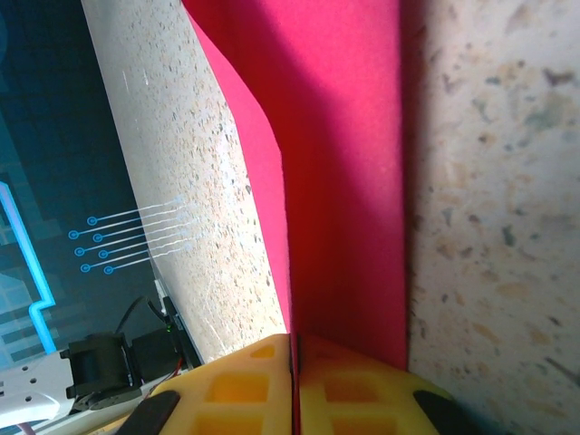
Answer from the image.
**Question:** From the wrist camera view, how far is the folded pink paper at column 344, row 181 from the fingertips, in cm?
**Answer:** Something like 5.0 centimetres.

